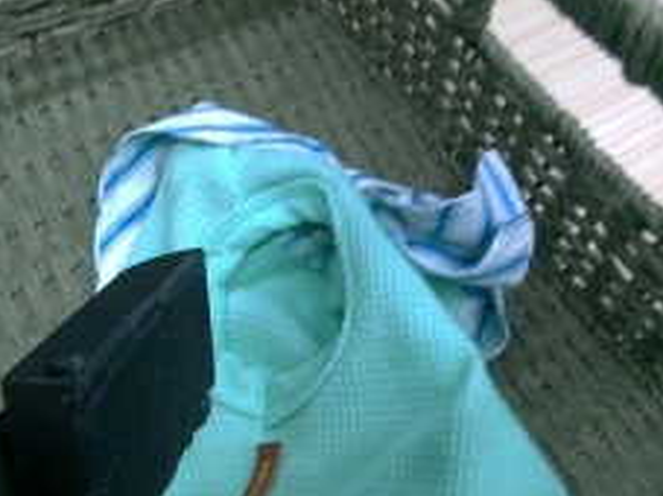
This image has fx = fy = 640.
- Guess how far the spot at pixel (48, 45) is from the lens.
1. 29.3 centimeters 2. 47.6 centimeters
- 1
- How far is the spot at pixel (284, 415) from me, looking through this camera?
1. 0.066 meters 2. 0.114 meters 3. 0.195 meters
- 3
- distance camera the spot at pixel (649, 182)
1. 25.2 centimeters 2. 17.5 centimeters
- 1
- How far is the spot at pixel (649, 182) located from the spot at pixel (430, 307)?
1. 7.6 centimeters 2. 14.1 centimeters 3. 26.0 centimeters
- 2
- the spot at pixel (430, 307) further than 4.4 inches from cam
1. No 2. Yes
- 2
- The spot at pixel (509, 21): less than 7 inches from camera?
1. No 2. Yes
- 1
